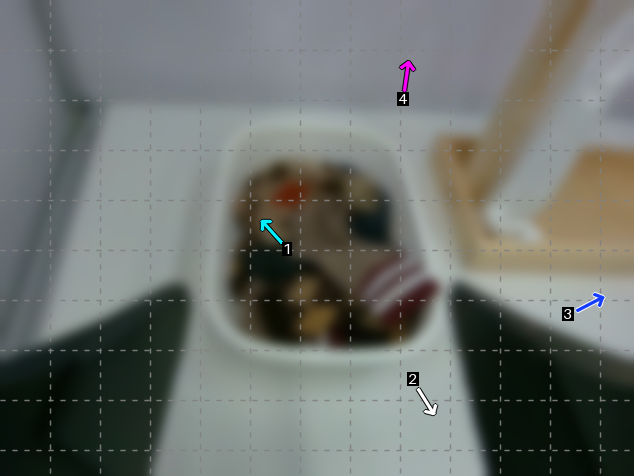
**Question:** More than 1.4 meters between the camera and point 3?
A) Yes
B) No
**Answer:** B

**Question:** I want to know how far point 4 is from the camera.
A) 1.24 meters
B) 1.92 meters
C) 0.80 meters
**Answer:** C

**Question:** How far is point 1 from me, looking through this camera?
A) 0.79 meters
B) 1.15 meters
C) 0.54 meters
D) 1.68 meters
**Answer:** C

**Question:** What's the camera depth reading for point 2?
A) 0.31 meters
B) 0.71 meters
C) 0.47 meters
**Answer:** C

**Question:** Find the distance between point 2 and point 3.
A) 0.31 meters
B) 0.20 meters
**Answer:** A

